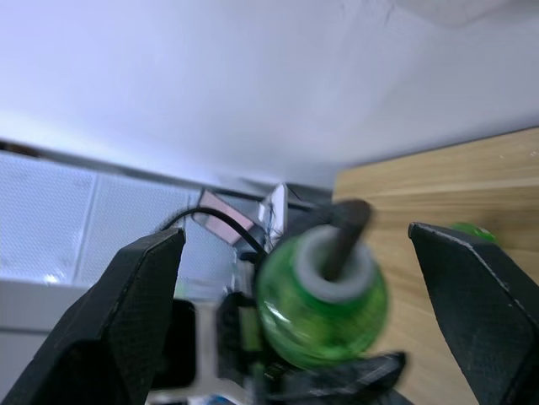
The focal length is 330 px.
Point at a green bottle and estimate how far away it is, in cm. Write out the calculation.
Location: (318, 321)
Edge pixels: (305, 233), (337, 362)
Span in the image = sqrt((337 - 305)^2 + (362 - 233)^2) = 133 px
True span: about 3.9 cm
Distance from the camera = focal length * true span / span in the image = 330 * 3.9 / 133 = 9.7 cm
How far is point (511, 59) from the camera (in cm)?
26.0
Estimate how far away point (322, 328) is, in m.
0.094
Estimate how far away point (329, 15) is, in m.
0.249
